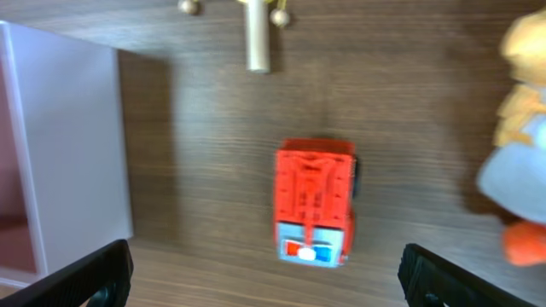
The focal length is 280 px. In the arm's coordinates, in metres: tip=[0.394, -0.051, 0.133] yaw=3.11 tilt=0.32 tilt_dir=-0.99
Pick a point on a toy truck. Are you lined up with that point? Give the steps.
Toy truck: pixel (317, 167)
Going straight down, the gripper lands at: (294, 189)
Offset right in the image ≈ 0.013 m
Offset up in the image ≈ 0.014 m
Image right, in the arm's axes = (cos(yaw), sin(yaw)) = (cos(3.11), sin(3.11)) = (-1.000, 0.032)
Image up, in the arm's axes = (-sin(yaw), cos(yaw)) = (-0.032, -1.000)
Move = offset right × image right + offset up × image up = 0.013 × (-1.000, 0.032) + 0.014 × (-0.032, -1.000) = (-0.013, -0.014) m
New position = tip + move = (0.394, -0.051) + (-0.013, -0.014) = (0.381, -0.065) m
Length of the move = √((-0.013)² + (-0.014)²) = 0.019 m
Lined up (within 0.02 m)? 0.019 < 0.02, so yes
